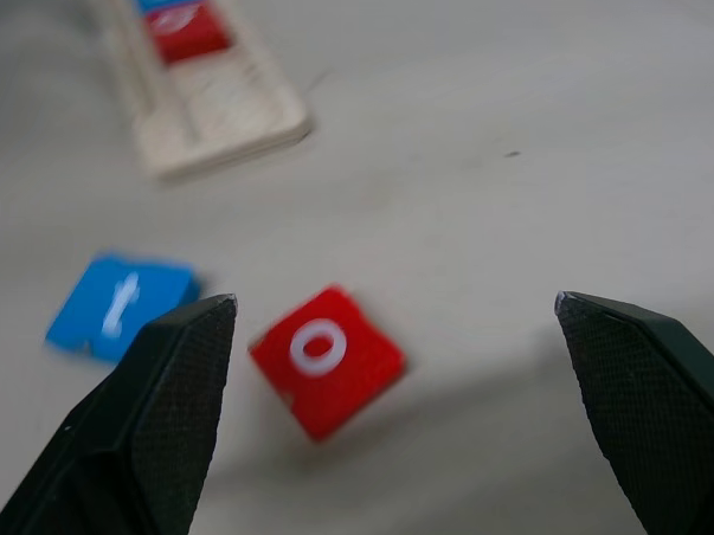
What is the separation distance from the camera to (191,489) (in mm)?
74

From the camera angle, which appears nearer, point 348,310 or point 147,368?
point 147,368

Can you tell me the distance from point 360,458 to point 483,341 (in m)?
0.042

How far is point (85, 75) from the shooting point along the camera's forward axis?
18.7 centimetres

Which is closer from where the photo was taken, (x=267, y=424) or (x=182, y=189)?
(x=267, y=424)

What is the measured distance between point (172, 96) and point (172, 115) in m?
0.011

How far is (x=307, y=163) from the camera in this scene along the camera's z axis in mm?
159

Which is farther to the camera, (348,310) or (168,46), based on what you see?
(168,46)

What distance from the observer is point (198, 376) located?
0.078m

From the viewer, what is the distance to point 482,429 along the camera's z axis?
10.8 centimetres

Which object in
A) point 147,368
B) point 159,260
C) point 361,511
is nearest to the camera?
point 147,368

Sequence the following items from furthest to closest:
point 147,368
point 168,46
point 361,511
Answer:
point 168,46, point 361,511, point 147,368

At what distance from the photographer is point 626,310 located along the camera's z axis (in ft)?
0.275

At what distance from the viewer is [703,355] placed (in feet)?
0.227

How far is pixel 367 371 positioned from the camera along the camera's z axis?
113mm

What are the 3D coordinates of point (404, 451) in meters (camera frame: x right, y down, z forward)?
(0.011, 0.042, 0.107)

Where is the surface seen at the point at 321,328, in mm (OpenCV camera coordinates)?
(-9, 15, 118)

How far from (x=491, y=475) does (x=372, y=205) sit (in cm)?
8.3

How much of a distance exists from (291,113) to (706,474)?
0.154 meters

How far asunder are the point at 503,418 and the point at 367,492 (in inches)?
1.40

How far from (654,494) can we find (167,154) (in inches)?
6.29

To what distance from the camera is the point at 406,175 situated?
15.4 centimetres

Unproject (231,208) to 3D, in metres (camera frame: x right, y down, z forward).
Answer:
(-0.040, -0.019, 0.148)
